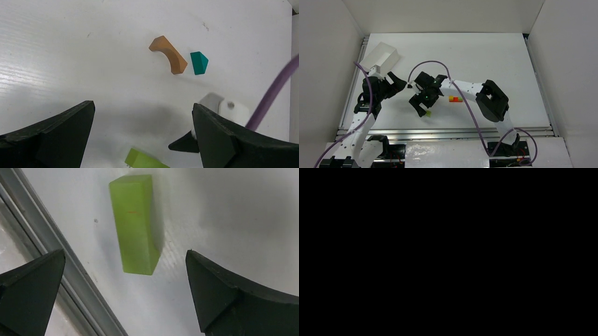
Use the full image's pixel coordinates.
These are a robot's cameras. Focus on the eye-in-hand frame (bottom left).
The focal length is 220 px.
Is the aluminium rail at (35, 229) less than 28 centimeters away from the gripper tips or not?
Answer: Yep
Approach-axis distance from fingertips to the lime-green block at (135, 224), please. Reply in plain English.
Answer: 1.9 centimeters.
Q: lateral offset of the lime-green block at (135, 224) from the end effector's fingertips. Reply in plain English.
Answer: It's 0.8 centimeters to the right.
